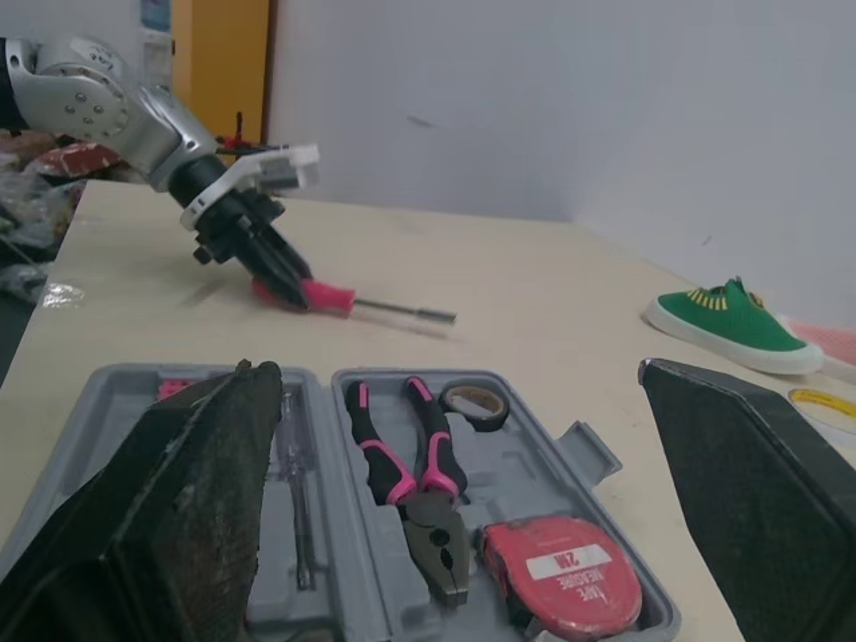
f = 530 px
Is the breadth of the small grey latch at column 593, row 458 smaller than 1 cm? Reply YES or NO.

NO

Looking at the picture, what's the actual width of the small black tape roll? Use a full sentence.

The real width of the small black tape roll is roughly 4.4 cm.

